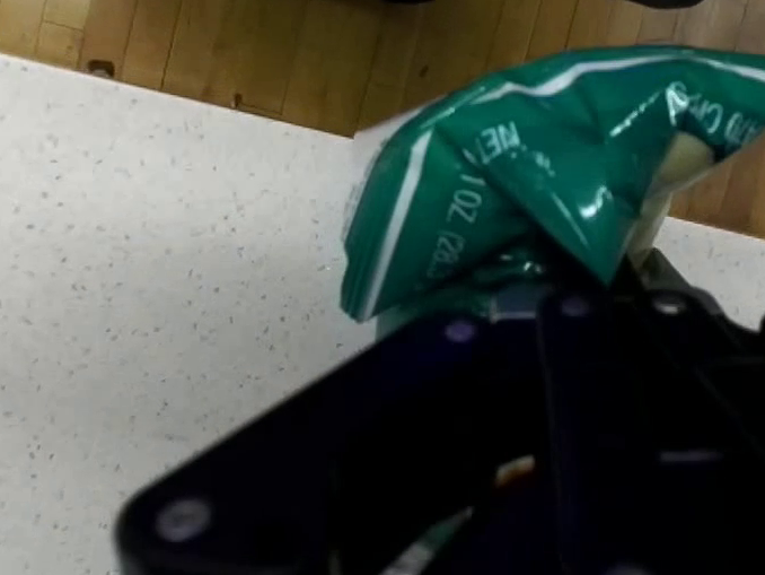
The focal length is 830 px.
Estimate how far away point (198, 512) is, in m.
0.087
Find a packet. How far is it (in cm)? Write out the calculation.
Pixel: (554, 163)
Edge pixels: (540, 59), (608, 284)
Apparent size = √((608 − 540)² + (284 − 59)²) = 235 px
Physical size ≈ 4.1 cm
Distance from the camera = focal length × physical size ÷ apparent size = 830 × 4.1 ÷ 235 = 14.5 cm
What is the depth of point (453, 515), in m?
0.116
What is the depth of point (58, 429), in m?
0.379
